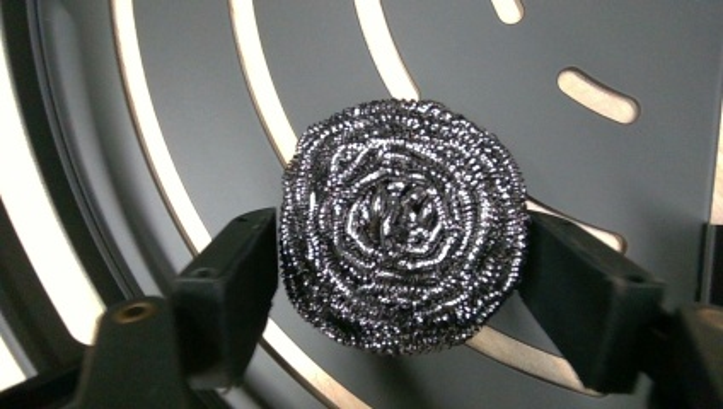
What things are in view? A metal scourer, black gripper fingers, and a dark slotted surface.
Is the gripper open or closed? Partly open, with the fingers apart.
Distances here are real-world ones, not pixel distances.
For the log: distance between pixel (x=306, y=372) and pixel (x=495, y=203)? Just about 8.3 centimetres.
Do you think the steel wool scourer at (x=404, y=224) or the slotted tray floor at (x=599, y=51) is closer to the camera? The steel wool scourer, it seems.
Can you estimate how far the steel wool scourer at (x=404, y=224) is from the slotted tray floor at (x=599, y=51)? Roughly 9.0 centimetres.
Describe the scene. A round, shiny metal scourer sits between two black gripper fingers. Below it is a dark grey surface with curved slots, through which a pale, light-coloured surface shows. A curved rim runs along the left side.
